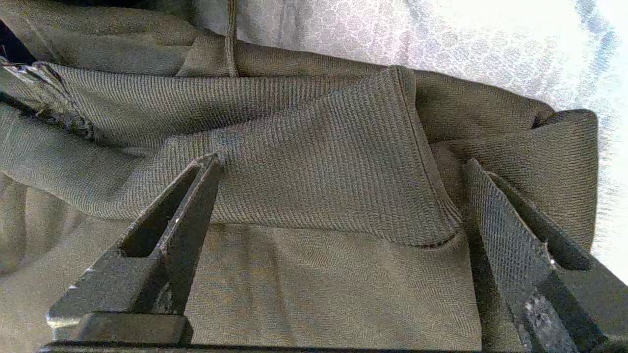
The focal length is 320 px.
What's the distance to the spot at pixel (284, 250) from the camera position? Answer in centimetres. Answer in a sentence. It's about 16.1 centimeters away.
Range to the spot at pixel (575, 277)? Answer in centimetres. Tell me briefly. 6.7 centimeters or so.
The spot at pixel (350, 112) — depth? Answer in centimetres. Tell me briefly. Depth: 10.9 centimeters.
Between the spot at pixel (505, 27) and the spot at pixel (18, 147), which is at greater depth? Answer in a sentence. The more distant is the spot at pixel (18, 147).
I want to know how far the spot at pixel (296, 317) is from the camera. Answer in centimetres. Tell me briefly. Looks like 15.9 centimeters.
